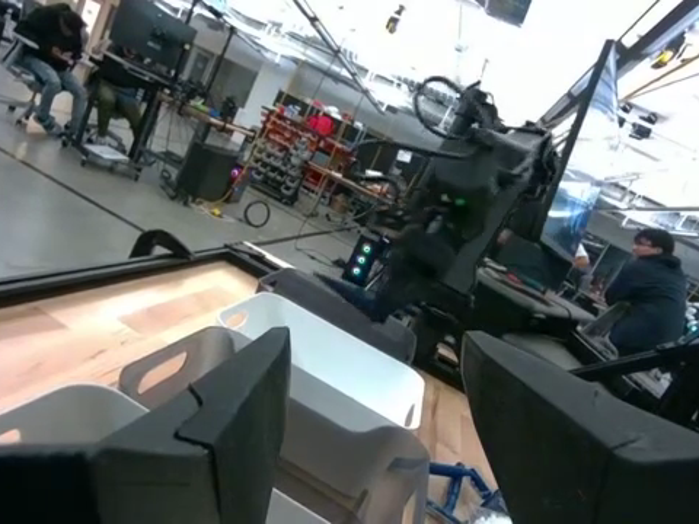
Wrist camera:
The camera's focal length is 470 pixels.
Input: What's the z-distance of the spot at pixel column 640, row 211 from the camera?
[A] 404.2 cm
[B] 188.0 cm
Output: [A]
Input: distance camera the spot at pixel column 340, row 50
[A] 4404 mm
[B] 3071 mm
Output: [A]
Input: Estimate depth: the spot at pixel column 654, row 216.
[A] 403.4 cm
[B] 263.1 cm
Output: [A]
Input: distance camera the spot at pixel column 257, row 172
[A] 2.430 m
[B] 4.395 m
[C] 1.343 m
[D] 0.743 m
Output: [B]
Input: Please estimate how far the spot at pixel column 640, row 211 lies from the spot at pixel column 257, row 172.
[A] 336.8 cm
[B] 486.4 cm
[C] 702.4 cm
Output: [A]
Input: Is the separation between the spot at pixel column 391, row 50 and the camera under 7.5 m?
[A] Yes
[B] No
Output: [A]
